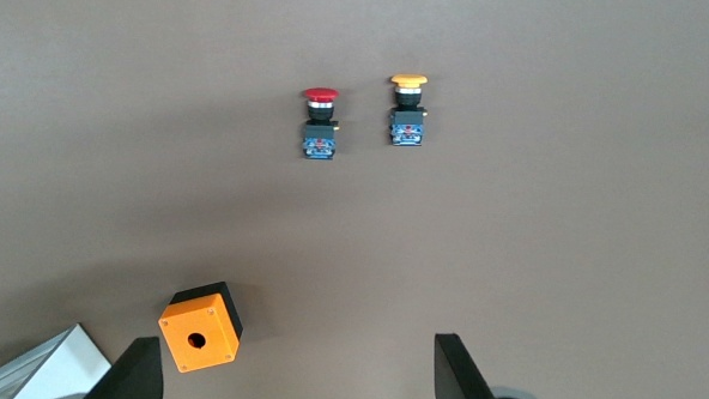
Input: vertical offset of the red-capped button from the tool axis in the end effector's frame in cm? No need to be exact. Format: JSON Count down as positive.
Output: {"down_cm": -11}
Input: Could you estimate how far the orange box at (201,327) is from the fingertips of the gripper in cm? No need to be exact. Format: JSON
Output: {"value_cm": 43}
